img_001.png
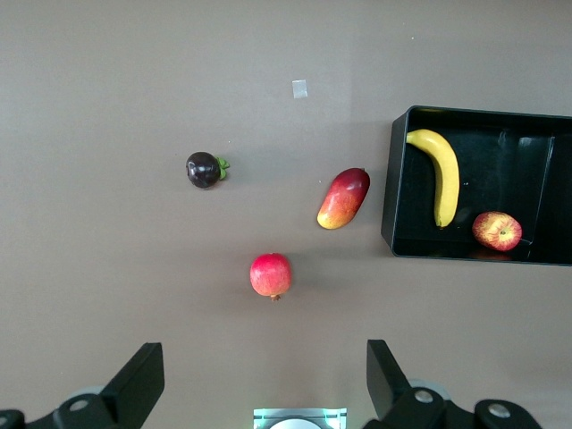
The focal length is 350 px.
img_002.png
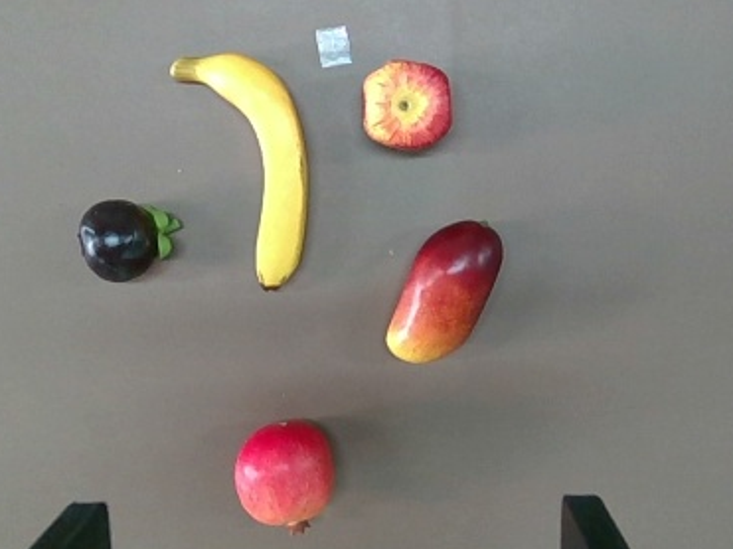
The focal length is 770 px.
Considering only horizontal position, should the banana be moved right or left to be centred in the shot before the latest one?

Left

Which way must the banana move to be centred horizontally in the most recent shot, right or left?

Right

